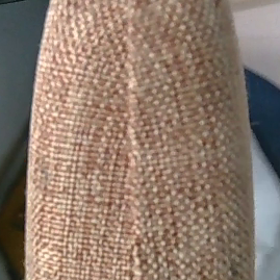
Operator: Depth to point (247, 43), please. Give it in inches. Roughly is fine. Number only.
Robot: 22
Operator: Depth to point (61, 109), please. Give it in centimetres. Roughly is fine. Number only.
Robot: 6
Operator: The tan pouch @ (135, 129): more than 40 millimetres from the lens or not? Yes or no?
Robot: Yes
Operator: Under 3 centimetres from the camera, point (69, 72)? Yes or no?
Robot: No
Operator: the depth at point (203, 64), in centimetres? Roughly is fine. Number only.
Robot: 6
